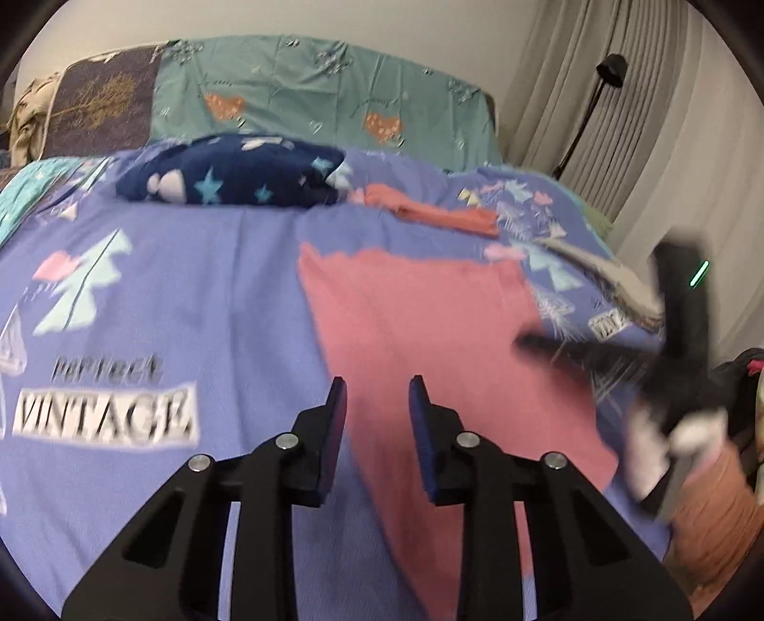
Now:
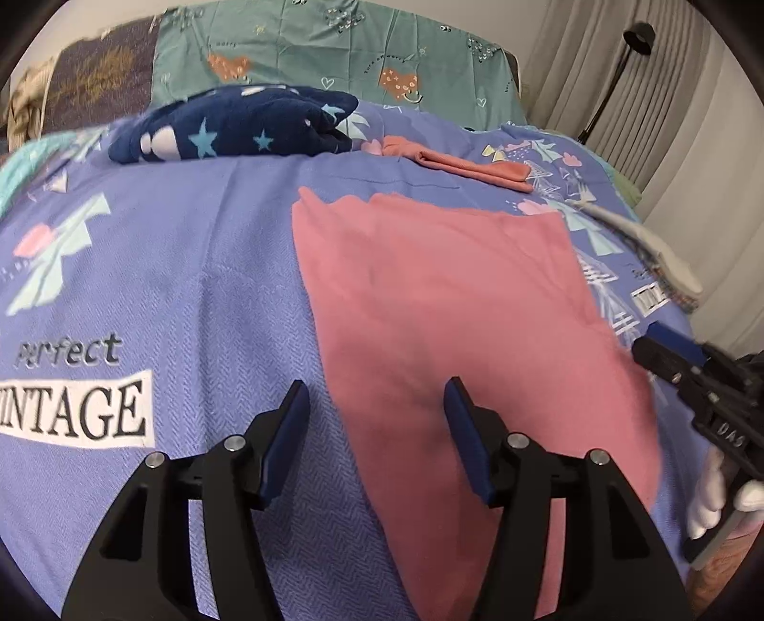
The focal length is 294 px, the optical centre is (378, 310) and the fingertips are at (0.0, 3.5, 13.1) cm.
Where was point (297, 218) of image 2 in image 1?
[301, 269]
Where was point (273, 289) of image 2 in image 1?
[287, 326]
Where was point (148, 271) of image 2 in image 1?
[178, 307]
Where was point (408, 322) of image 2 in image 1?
[394, 353]
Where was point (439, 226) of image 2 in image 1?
[412, 275]
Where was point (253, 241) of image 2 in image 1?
[267, 287]
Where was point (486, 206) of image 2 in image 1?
[454, 255]
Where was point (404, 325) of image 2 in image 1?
[391, 355]
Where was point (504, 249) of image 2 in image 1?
[467, 293]
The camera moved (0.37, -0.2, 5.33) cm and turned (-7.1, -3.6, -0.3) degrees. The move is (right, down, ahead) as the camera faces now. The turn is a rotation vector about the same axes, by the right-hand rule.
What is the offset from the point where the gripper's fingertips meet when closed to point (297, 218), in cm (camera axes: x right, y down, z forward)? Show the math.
Same point in image 1: (301, 269)
Lens distortion: too large to triangulate
Depth by eye ≈ 18.5 cm
Right of the camera ≈ -5.4 cm
Down from the camera ≈ -6.1 cm
Offset = (right, down, depth) - fingertips = (-5.4, -6.1, 18.5) - (0.0, 3.5, 13.1) = (-5.4, -9.6, 5.4) cm
Between the fingers? no
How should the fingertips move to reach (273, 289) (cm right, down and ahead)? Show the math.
Same point in image 1: (287, 326)
Lens distortion: small
Without the rotation = (287, 326) rotated by (7.1, 3.6, 0.3) degrees = (307, 289)
Disparity in x = 307 - 273 = 34 px
Pixels from centre = 307 - 378 = -71 px
Depth = (focal length * move right - pixels from centre * move ahead) / disparity = (294 * 0.37 - (-71) * 5.33) / 34 = (108.78 - (-378.43)) / 34 = 487.21 / 34 = 14.3 cm
Right of the camera ≈ -5.3 cm
Down from the camera ≈ -1.1 cm
Offset = (right, down, depth) - fingertips = (-5.3, -1.1, 14.3) - (0.0, 3.5, 13.1) = (-5.3, -4.6, 1.2) cm
Between the fingers? no
